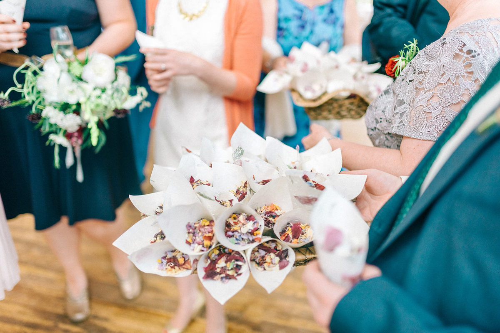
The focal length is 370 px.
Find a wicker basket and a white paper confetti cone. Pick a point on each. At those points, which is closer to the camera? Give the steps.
Wicker basket: at (332, 105), depth ≈ 119.0 cm
White paper confetti cone: at (339, 238), depth ≈ 46.7 cm
Compare the depths: 46.7 < 119.0
Closer to the camera: white paper confetti cone
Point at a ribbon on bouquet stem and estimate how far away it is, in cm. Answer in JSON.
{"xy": [72, 160], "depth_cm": 111.6}
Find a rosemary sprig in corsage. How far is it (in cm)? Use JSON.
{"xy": [402, 59], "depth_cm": 84.5}
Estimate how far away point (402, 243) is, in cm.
55.6
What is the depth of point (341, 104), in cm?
118.4
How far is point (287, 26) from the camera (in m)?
1.42
